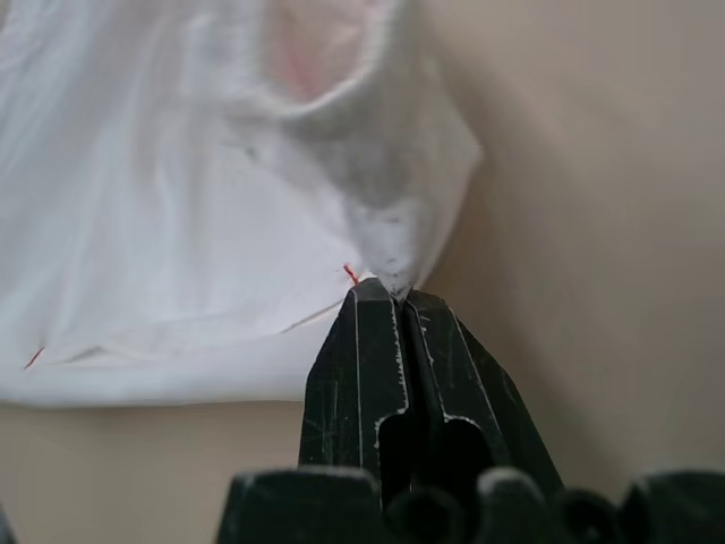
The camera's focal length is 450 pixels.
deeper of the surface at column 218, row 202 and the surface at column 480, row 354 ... the surface at column 218, row 202
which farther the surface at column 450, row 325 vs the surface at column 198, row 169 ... the surface at column 198, row 169
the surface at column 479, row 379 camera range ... 6 centimeters
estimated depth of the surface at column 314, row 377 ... 6 centimeters
